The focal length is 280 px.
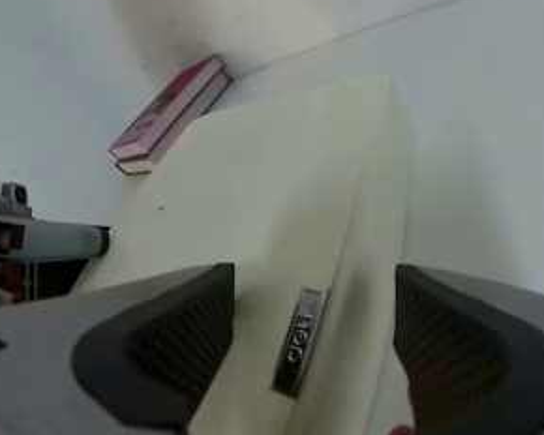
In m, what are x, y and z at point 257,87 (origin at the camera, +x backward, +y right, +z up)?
(-0.434, -0.027, 0.212)

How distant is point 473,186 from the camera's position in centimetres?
15.4

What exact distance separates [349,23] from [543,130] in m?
0.307

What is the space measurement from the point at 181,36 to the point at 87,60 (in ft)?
1.551

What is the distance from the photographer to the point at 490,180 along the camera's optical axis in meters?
0.148

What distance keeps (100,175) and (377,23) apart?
3.118 feet

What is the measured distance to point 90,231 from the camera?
0.665 feet

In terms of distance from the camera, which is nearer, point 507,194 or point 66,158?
point 507,194

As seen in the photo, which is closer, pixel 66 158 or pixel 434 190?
pixel 434 190

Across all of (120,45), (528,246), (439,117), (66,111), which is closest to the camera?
(528,246)

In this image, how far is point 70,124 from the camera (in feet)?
2.731

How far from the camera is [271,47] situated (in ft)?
1.396

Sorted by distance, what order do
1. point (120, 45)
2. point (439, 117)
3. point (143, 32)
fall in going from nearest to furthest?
point (439, 117) < point (143, 32) < point (120, 45)

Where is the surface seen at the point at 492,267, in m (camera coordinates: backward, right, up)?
(-0.131, 0.114, -0.034)

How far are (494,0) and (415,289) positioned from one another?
0.340 m

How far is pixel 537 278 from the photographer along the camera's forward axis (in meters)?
0.113

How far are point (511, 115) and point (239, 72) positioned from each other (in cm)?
48.8

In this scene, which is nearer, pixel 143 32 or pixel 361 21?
pixel 361 21

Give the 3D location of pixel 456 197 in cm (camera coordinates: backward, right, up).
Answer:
(-16.0, 11.5, 0.6)

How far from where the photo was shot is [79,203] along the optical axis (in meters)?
0.872

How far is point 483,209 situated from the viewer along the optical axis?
0.146 m

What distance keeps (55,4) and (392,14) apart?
2.895 feet

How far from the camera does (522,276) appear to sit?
4.69 inches
